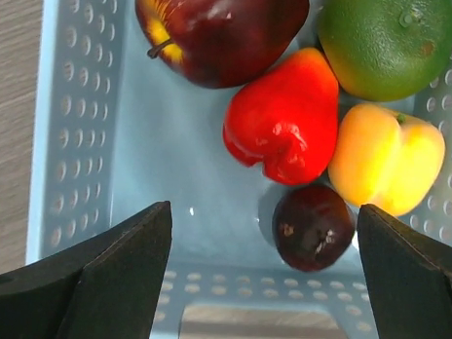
Between the claim that the yellow pepper at 388,154 is further left than the dark red apple and the claim that the dark red apple is further left than the yellow pepper at 388,154, which is mistaken, the first claim or the second claim?
A) the second claim
B) the first claim
Answer:
B
Which of the green fruit at 388,28 or the red pepper at 283,118 survives longer if the picture is cropped downward from its top?
A) the green fruit
B) the red pepper
Answer:
B
Does dragging the light blue basket at 79,124 leftward take it away from the middle of the image?
A) yes
B) no
Answer:
A
If the frame were rotated by two half-turns, where would the dark red apple sit relative to the dark purple fruit at 311,227, right or left?
A) right
B) left
Answer:
B
If a laser dot intended for the yellow pepper at 388,154 fell on the dark purple fruit at 311,227, would the dot be off to the right or left of where it should be?
A) right
B) left
Answer:
B
Sweeping the red pepper at 283,118 closer to the green fruit at 388,28: fingers go on which side of the red pepper at 283,118, left or right, in the camera view?
A) right
B) left
Answer:
B
